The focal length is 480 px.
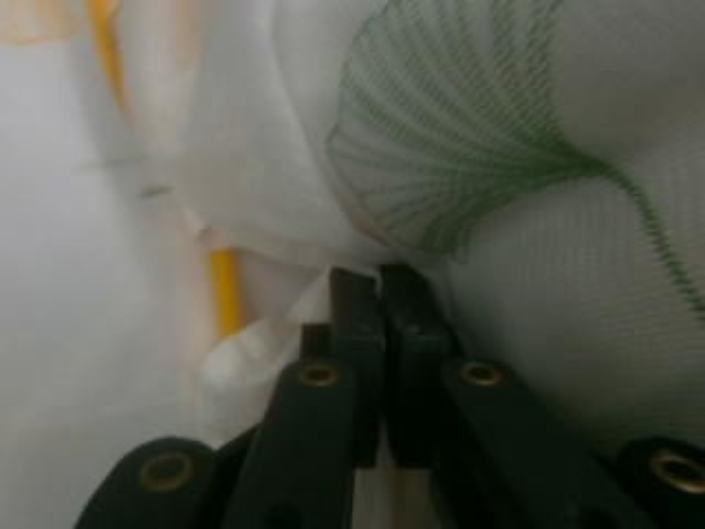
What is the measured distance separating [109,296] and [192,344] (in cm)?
3.1

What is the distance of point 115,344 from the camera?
106 mm

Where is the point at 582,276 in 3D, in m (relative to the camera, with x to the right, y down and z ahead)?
(0.032, 0.002, 0.069)

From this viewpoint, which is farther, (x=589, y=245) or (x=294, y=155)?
(x=294, y=155)

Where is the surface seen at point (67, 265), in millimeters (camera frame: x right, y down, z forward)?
(-70, 0, 113)

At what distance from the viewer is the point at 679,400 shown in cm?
6.3

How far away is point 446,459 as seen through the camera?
7.1 centimetres

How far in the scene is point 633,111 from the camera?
7.0 cm

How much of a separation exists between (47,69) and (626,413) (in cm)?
14.7

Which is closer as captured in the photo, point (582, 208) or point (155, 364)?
point (582, 208)

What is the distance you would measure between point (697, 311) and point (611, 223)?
0.016 meters

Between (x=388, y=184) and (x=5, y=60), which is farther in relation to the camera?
(x=5, y=60)

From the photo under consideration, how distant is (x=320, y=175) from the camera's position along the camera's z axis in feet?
0.280

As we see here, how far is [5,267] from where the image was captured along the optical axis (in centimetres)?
10.9

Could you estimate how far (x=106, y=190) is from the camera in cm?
11.8

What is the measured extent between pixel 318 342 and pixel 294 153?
0.123 feet

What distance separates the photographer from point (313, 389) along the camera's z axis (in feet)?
0.221

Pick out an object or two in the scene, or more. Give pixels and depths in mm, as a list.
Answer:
- zip (225, 289): 103 mm
